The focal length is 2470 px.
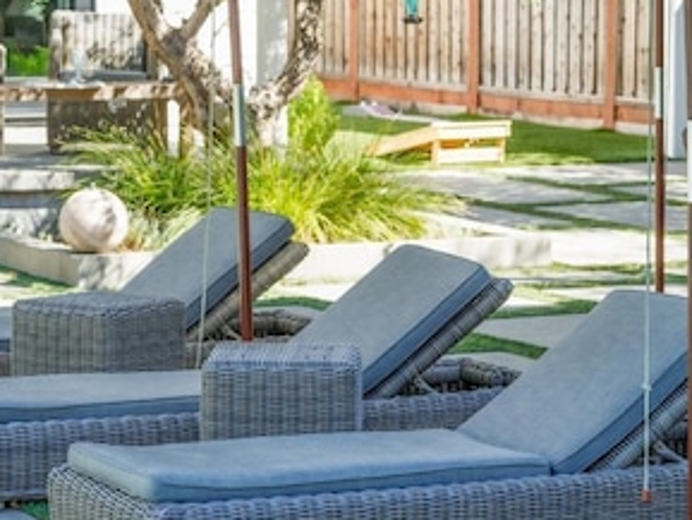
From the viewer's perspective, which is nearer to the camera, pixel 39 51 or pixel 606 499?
pixel 606 499

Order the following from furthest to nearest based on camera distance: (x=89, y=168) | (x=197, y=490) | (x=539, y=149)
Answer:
(x=539, y=149)
(x=89, y=168)
(x=197, y=490)

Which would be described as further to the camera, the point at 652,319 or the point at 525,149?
the point at 525,149

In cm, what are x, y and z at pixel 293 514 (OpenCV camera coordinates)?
(-13, 61, 593)

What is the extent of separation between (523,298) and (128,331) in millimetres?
3980

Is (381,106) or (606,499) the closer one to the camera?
(606,499)

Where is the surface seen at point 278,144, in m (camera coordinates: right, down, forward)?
(-0.37, -0.63, 13.62)

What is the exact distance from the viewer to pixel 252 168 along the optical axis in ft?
41.2

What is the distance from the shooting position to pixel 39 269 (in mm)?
12159

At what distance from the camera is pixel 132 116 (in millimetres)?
16606

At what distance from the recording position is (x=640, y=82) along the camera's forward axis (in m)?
19.9

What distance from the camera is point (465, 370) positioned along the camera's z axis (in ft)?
25.7

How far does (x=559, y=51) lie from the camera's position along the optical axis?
2101 centimetres

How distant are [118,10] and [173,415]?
38.6 ft

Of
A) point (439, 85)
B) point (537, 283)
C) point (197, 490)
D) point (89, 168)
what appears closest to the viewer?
point (197, 490)

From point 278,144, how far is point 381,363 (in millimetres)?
6383

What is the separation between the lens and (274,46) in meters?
17.1

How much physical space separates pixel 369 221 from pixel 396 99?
10881mm

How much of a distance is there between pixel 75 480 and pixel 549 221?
840 centimetres

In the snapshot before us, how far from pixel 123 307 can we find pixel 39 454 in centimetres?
95

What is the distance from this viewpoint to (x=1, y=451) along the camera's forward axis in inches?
269

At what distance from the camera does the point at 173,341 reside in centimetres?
785

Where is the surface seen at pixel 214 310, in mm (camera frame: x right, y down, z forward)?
(-456, 174, 8554)
